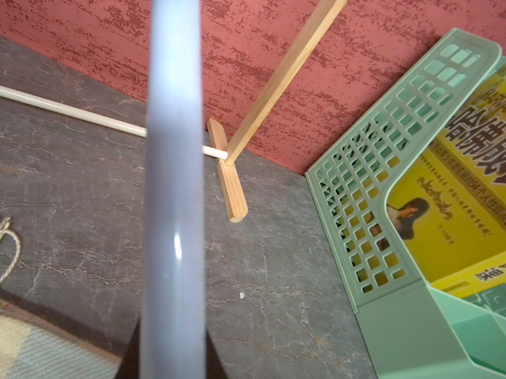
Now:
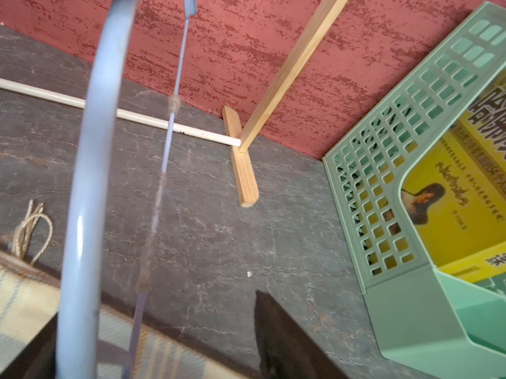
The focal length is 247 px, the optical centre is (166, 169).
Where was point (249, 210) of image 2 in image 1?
[238, 225]
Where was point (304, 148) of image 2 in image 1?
[287, 163]
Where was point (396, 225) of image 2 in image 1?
[384, 240]
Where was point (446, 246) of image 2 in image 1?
[435, 260]
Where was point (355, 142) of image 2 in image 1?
[336, 157]
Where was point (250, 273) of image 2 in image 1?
[242, 294]
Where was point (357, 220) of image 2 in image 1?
[343, 235]
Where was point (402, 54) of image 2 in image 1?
[379, 74]
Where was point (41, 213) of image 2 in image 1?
[6, 229]
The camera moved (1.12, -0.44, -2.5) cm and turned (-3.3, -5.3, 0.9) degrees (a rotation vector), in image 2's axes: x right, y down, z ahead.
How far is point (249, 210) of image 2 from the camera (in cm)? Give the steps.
Match in image 1: (238, 225)
Lens distortion: small
Without the rotation = (238, 225) rotated by (3.3, 5.3, -0.9) degrees = (263, 210)
Disparity in x = 263 - 249 = 14 px
Pixels from centre = 263 - 166 = 97 px
Depth = (focal length * move right - pixels from centre * move ahead) / disparity = (247 * 1.12 - 97 * (-2.5)) / 14 = (276.64 - (-242.5)) / 14 = 519.14 / 14 = 37.1 cm
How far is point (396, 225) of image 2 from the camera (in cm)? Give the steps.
Match in image 1: (384, 240)
Lens distortion: small
Without the rotation = (384, 240) rotated by (3.3, 5.3, -0.9) degrees = (426, 227)
Disparity in x = 426 - 396 = 30 px
Pixels from centre = 426 - 166 = 260 px
Depth = (focal length * move right - pixels from centre * move ahead) / disparity = (247 * 1.12 - 260 * (-2.5)) / 30 = (276.64 - (-650)) / 30 = 926.64 / 30 = 30.9 cm
